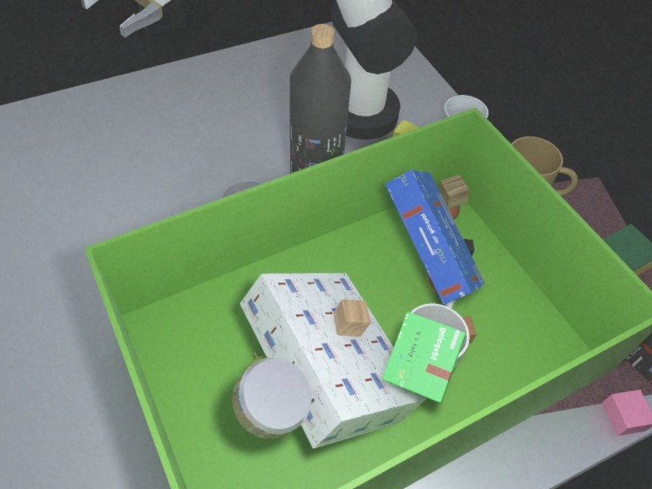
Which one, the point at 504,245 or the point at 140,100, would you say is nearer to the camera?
the point at 504,245

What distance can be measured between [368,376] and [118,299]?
1.212 feet

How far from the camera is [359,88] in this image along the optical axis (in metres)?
1.05

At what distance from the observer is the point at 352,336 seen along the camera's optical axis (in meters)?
0.78

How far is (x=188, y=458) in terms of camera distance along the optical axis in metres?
0.77

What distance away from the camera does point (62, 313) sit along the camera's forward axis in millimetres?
881

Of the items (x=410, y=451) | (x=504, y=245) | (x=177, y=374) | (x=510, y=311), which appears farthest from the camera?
(x=504, y=245)

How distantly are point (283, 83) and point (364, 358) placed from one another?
0.65 metres

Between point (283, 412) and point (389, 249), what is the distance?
0.39m

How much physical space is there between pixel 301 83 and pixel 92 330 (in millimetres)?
460

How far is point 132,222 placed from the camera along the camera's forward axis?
983mm

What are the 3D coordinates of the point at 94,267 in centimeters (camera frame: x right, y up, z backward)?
(-28.1, -2.8, -72.9)

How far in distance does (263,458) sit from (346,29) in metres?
0.66

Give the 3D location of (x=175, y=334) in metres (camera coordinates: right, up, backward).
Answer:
(-0.216, -0.129, -0.866)

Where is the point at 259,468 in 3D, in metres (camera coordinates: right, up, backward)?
(-0.084, -0.283, -0.764)

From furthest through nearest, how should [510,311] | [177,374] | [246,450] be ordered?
[510,311]
[177,374]
[246,450]

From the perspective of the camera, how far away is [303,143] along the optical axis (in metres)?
0.91

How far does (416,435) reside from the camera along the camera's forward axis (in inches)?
31.38

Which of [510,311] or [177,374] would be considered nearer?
[177,374]

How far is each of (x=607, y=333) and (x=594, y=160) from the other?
1.62m

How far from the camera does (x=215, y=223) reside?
0.82 m

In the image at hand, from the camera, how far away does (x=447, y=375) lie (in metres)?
0.71
